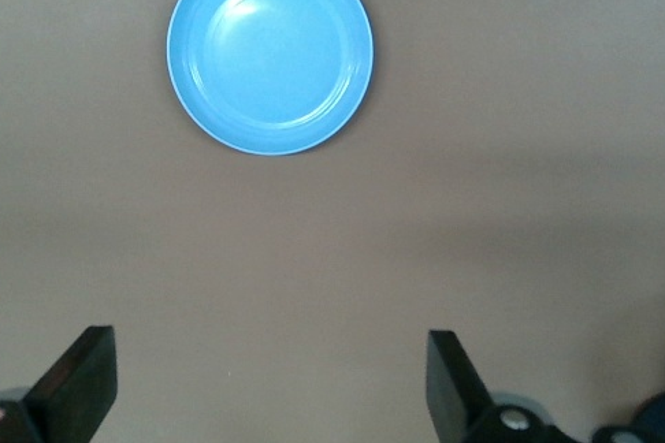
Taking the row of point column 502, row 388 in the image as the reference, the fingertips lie above it.
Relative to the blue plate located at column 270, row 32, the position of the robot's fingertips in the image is lower.
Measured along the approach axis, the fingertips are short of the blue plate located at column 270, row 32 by 378 millimetres.
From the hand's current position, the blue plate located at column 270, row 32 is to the left.
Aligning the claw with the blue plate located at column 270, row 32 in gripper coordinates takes 26 millimetres to the left and 133 millimetres up.
